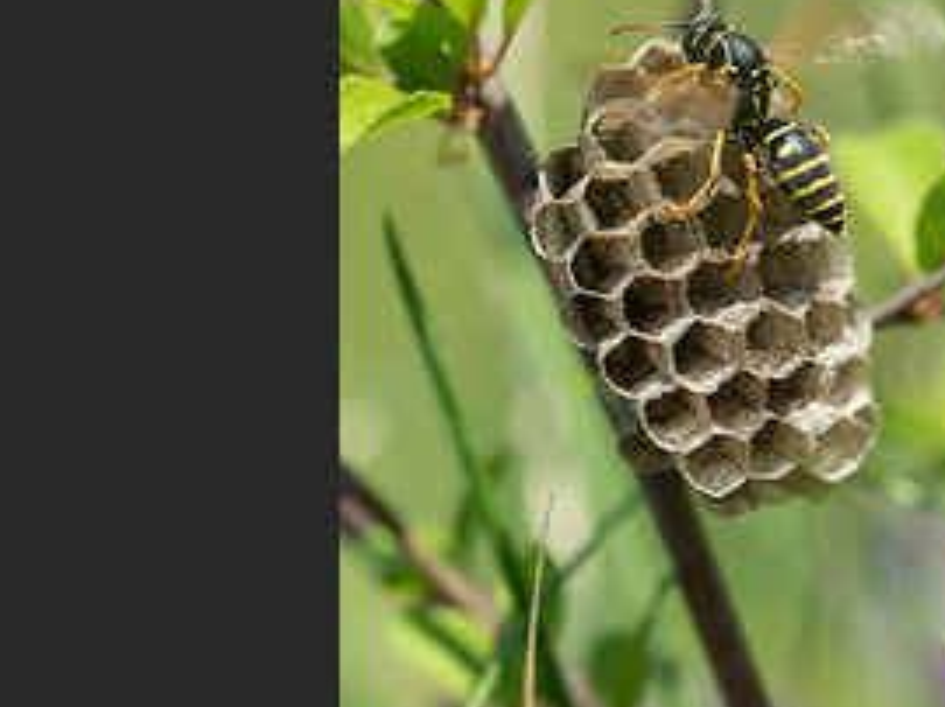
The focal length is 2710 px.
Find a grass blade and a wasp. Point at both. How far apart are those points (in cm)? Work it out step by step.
Grass blade: at (453, 414), depth ≈ 18.4 cm
Wasp: at (754, 124), depth ≈ 17.0 cm
Difference across the image ≈ 2.7 cm
Depth difference = 18.4 - 17.0 = 1.4 cm
Straight-line distance = sqrt(difference across the image^2 + depth difference^2) = sqrt(2.7^2 + 1.4^2) = 3.0 cm
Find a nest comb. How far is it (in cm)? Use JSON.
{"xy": [684, 302], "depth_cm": 16.5}
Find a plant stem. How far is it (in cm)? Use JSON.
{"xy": [414, 551], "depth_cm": 19.6}
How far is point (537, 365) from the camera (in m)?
0.21
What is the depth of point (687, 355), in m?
0.17
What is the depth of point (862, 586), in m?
0.22
